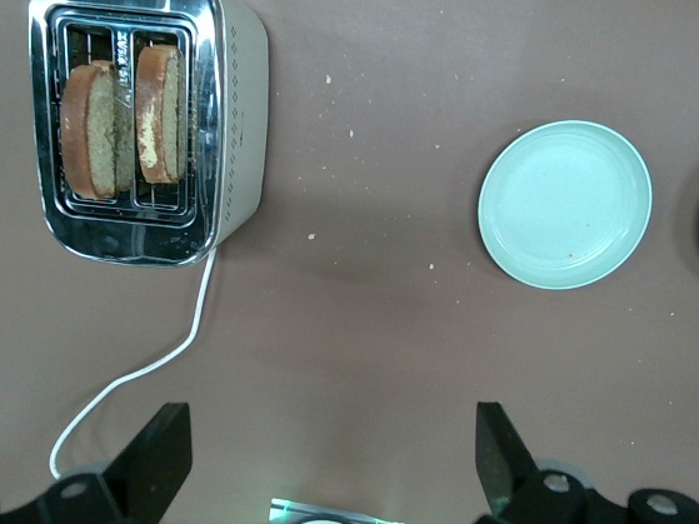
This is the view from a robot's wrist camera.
(1) If we moved the toaster instead of the camera, which way sideways would it need to go to be horizontally centred in the photo?
Solution: Right
(2) To reach the toaster, which vertical direction in the picture must the bread slice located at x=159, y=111 travel?
Solution: Up
(3) To widen the gripper's gap from the bread slice, is a move to the left or to the right needed?
Solution: Right
